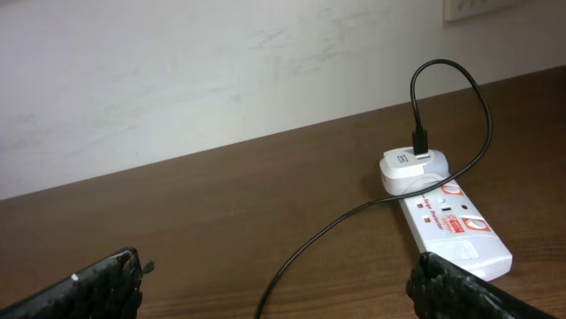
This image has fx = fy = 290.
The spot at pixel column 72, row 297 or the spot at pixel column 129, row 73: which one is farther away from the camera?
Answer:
The spot at pixel column 129, row 73.
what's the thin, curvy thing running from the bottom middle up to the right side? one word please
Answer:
cable
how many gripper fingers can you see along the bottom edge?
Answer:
there are two gripper fingers.
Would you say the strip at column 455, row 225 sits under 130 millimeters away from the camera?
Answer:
No.
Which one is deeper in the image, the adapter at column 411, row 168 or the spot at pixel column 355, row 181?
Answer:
The spot at pixel column 355, row 181.
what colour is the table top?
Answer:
dark brown
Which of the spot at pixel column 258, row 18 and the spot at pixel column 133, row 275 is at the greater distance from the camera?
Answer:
The spot at pixel column 258, row 18.
